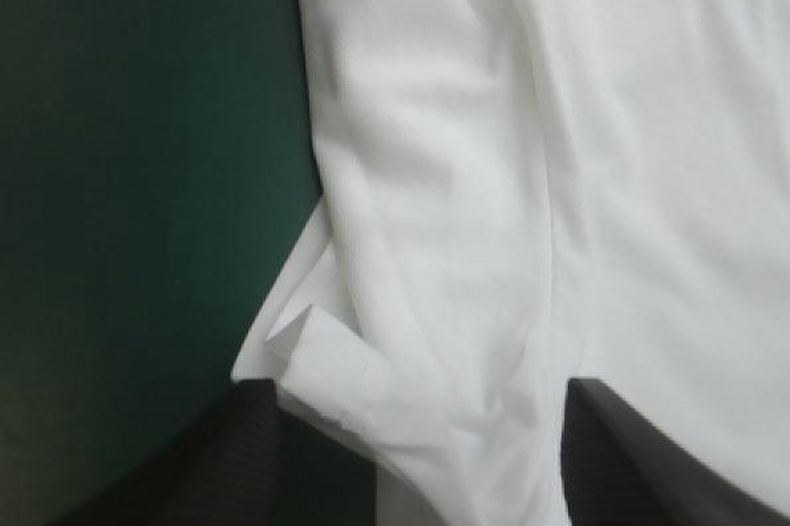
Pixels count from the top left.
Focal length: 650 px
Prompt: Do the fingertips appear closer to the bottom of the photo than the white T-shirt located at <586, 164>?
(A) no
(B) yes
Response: B

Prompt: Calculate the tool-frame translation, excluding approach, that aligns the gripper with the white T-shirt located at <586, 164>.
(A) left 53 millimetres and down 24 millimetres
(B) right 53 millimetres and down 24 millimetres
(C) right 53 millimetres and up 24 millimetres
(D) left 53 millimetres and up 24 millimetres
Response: C

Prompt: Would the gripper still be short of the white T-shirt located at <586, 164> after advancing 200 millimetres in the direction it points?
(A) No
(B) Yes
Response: A

